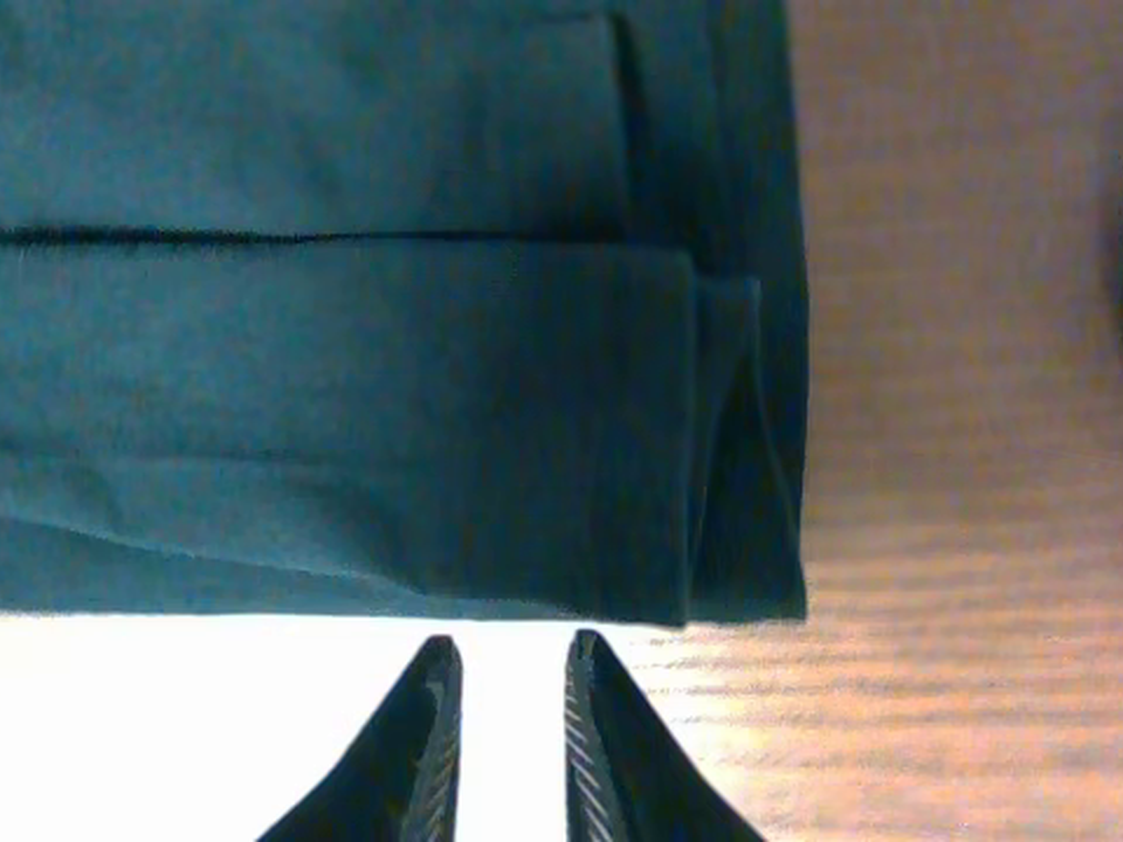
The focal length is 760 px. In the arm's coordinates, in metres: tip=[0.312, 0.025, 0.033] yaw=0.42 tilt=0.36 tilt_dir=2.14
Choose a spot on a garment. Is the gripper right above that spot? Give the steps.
Garment: pixel (288, 300)
Going straight down, the gripper lands at: (522, 620)
Gap right in the picture ≈ -0.039 m
Gap up in the picture ≈ 0.052 m
Picture right, in the arm's axes = (cos(yaw), sin(yaw)) = (cos(0.42), sin(0.42)) = (0.913, 0.408)
Picture up, in the arm's axes = (-sin(yaw), cos(yaw)) = (-0.408, 0.913)
Move = gap right × picture right + gap up × picture up = -0.039 × (0.913, 0.408) + 0.052 × (-0.408, 0.913) = (-0.057, 0.032) m
Goal = tip + move = (0.312, 0.025) + (-0.057, 0.032) = (0.255, 0.057) m
Length of the move = √((-0.057)² + 0.032²) = 0.065 m
Lined up (within 0.02 m)? 0.065 ≥ 0.02, so no
